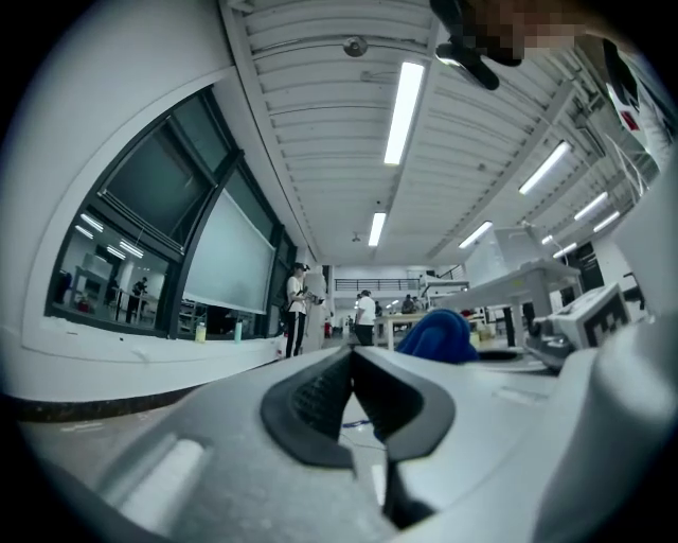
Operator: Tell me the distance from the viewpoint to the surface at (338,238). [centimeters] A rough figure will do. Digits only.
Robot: 399
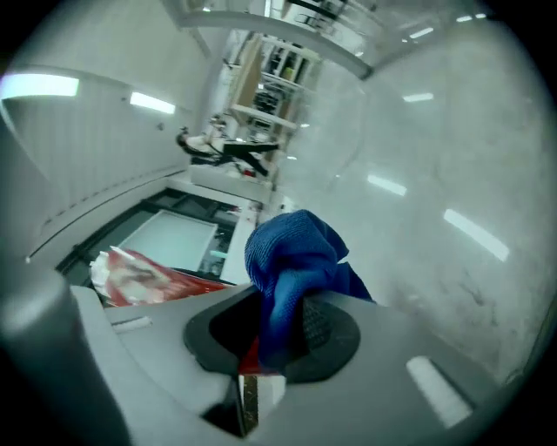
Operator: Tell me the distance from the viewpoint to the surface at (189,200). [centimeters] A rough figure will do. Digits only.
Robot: 274
